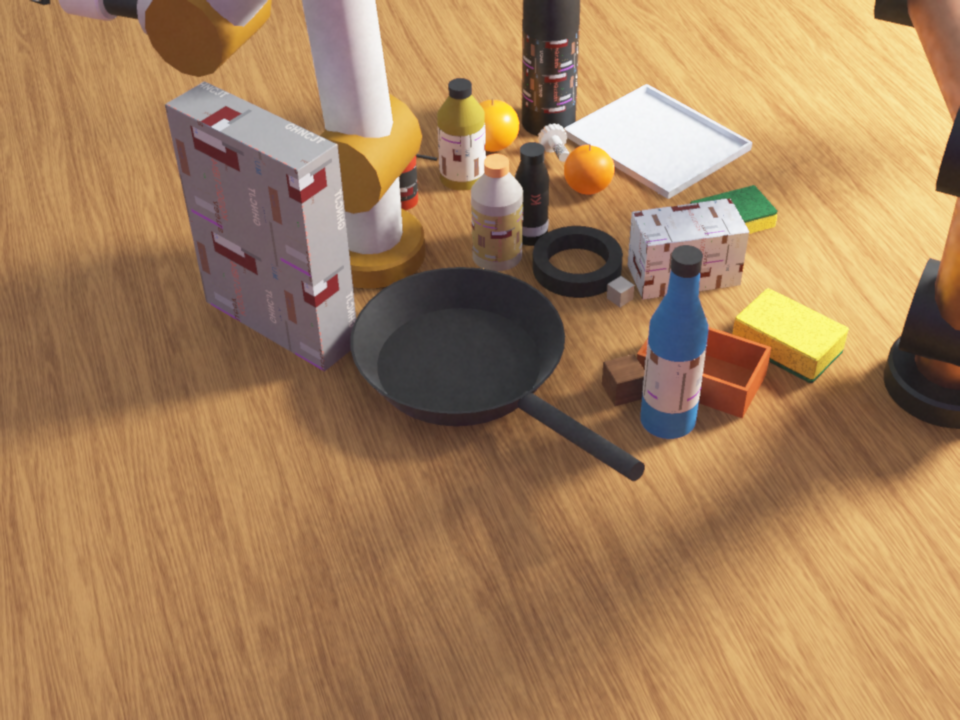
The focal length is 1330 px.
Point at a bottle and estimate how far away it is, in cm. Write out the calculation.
Location: (676, 351)
Edge pixels: (648, 338), (705, 345)
Span in the image = √((705 − 648)² + (345 − 338)²) = 57 px
Real span ≈ 5.7 cm
Depth = focal length × real span / span in the image = 1330 × 5.7 / 57 = 133.0 cm
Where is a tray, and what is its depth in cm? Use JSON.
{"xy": [659, 140], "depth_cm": 183.0}
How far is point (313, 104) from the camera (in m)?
1.91
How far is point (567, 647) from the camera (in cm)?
124.7
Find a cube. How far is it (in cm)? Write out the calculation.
Location: (623, 379)
Edge pixels: (618, 358), (629, 402)
Span in the image = √((629 − 618)² + (402 − 358)²) = 45 px
Real span ≈ 5.0 cm
Depth = focal length × real span / span in the image = 1330 × 5.0 / 45 = 147.8 cm
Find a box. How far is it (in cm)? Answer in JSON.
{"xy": [692, 228], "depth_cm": 156.2}
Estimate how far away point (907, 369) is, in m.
1.46
